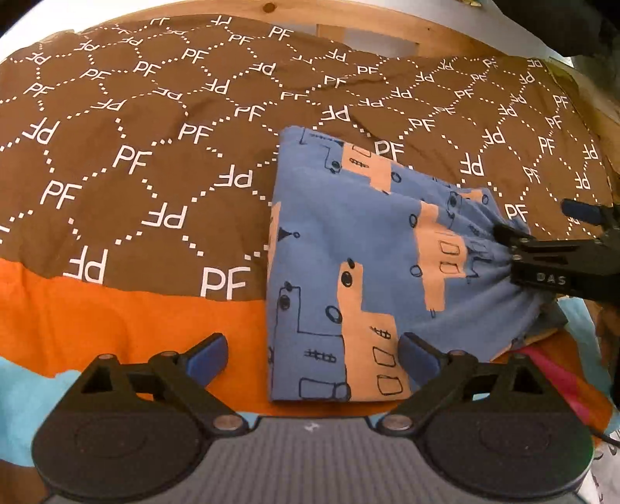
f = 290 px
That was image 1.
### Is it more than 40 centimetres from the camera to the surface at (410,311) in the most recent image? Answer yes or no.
No

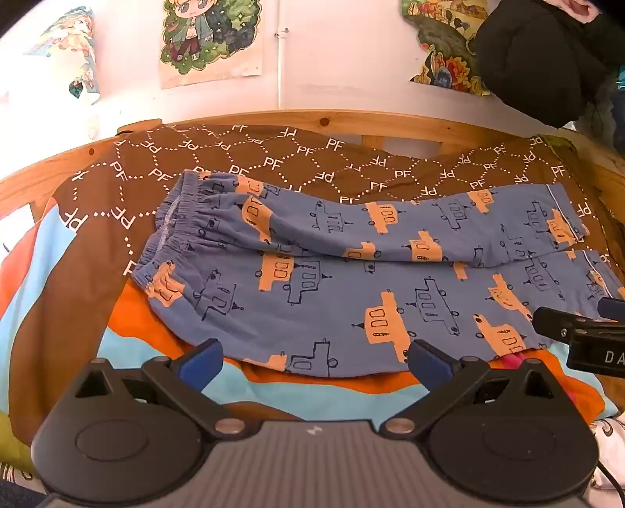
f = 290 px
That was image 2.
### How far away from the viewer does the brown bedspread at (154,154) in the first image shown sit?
21.7 centimetres

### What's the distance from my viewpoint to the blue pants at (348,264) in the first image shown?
16.6 centimetres

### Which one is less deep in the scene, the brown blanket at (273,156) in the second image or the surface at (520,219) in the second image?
The surface at (520,219) in the second image

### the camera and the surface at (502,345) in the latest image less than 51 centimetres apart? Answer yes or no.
Yes

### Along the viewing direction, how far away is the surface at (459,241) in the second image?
36.8 centimetres

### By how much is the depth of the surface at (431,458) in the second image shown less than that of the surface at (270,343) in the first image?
9.6 centimetres

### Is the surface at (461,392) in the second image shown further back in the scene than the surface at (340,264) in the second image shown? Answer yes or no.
No

